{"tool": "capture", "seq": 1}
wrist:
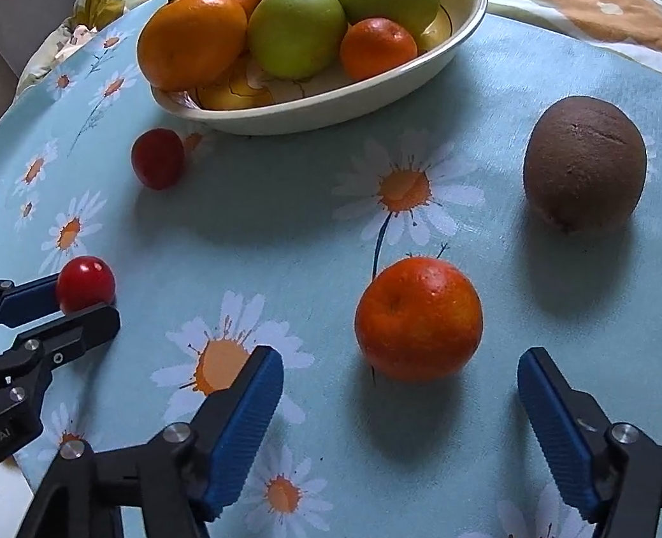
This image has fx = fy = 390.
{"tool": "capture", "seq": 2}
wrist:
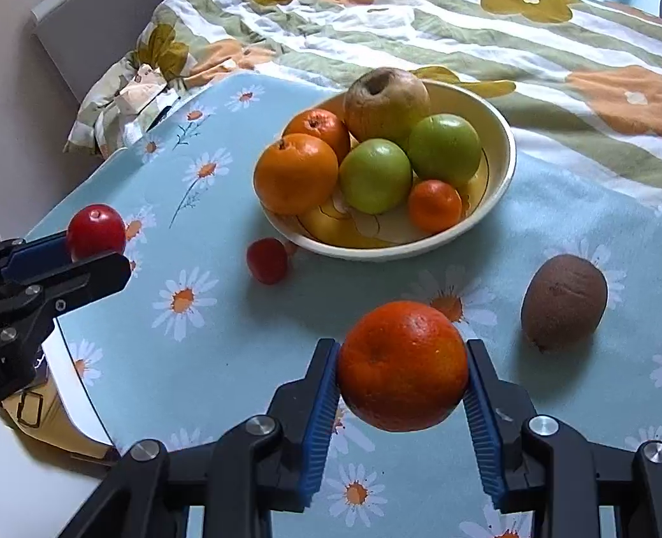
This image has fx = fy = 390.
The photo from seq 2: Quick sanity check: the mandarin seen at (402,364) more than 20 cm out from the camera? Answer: no
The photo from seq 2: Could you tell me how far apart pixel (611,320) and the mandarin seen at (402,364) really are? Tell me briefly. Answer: approx 18.9 cm
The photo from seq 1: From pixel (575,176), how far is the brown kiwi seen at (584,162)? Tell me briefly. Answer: Estimated: 0.7 cm.
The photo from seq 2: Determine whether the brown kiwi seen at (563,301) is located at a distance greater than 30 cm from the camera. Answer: no
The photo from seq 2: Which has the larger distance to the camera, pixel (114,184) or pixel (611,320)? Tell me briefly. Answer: Probably pixel (114,184).
